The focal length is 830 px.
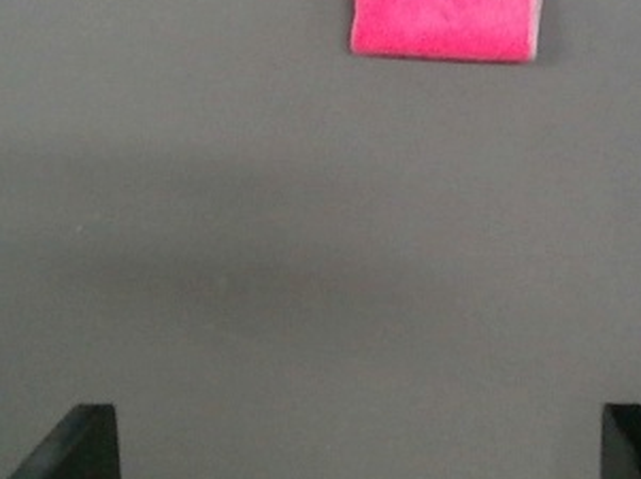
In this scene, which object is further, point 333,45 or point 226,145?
point 226,145

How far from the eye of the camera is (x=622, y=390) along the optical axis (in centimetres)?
58.9

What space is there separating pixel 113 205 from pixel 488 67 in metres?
0.286

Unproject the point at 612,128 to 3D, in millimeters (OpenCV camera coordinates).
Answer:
(196, -74, 533)

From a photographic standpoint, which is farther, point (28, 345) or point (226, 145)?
point (28, 345)

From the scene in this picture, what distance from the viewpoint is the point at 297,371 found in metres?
0.629

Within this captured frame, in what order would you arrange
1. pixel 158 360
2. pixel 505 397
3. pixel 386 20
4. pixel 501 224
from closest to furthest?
pixel 386 20 < pixel 501 224 < pixel 505 397 < pixel 158 360

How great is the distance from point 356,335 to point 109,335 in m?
0.187

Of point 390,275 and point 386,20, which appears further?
point 390,275

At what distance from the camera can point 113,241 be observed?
0.623 meters

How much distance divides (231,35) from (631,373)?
0.369 m

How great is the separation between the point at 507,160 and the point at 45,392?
395mm

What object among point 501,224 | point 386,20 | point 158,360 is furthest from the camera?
point 158,360

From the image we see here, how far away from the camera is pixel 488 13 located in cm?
50.9

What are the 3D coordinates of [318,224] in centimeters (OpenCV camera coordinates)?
(0.0, -1.2, 59.0)

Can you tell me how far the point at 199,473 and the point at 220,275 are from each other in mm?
164

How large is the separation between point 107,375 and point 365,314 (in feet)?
0.675

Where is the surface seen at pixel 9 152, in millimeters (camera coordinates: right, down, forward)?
(-224, -65, 616)

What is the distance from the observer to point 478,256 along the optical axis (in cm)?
57.7

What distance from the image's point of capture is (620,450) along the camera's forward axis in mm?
136

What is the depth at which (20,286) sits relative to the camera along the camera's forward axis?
0.648 meters

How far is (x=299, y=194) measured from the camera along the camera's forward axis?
58.6cm

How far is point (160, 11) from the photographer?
56.3 cm
